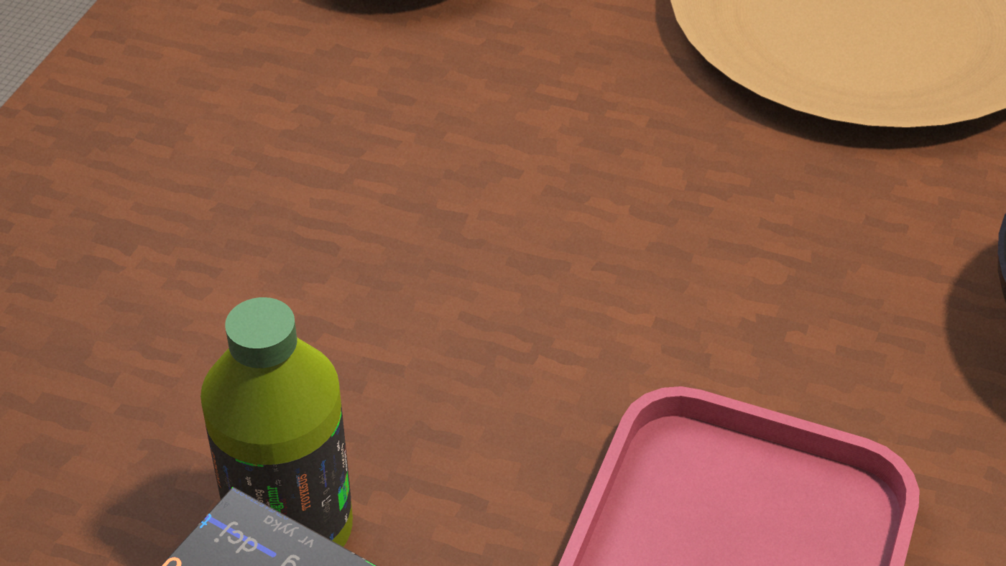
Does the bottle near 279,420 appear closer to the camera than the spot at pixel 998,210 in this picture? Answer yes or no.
Yes.
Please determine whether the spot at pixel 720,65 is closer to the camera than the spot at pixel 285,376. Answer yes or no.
No.
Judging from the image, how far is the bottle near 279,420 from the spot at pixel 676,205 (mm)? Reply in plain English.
The real-world distance between the bottle near 279,420 and the spot at pixel 676,205 is approximately 348 millimetres.
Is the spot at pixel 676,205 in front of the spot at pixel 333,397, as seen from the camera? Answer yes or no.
No.
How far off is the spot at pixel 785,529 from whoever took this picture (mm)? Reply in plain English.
The spot at pixel 785,529 is at a depth of 794 millimetres.
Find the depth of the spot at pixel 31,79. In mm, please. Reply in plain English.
In camera coordinates, the spot at pixel 31,79 has a depth of 1037 millimetres.
